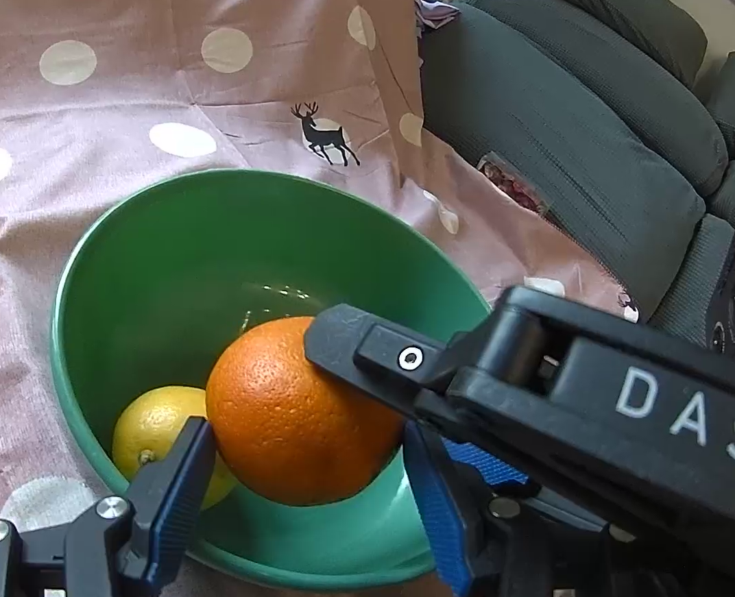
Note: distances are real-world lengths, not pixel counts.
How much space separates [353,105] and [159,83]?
24.9cm

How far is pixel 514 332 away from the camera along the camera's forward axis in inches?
2.01

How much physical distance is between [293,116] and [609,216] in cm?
49.2

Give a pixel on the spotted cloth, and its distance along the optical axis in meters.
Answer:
(41, 147), 0.256 meters

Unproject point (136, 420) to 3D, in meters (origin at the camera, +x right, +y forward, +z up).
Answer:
(-0.078, 0.122, -0.041)

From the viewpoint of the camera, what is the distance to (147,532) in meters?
0.063

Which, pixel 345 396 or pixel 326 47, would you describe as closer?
pixel 345 396

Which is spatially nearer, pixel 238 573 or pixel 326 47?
pixel 238 573

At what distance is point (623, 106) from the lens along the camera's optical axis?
0.661 meters

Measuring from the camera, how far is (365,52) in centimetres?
50.2

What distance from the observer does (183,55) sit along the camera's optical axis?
0.410 metres

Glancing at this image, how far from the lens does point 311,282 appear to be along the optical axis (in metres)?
0.253

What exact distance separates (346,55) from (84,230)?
43.1 cm

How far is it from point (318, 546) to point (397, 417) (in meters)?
0.093

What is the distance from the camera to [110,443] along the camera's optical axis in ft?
0.407

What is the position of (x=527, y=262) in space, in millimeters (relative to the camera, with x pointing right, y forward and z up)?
(231, 574, 53)

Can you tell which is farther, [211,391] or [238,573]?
[211,391]

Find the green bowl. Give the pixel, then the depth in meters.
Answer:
(151, 256), 0.183 meters

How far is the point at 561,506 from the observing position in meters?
0.115

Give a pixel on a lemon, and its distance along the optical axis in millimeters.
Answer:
(158,428), 121 millimeters
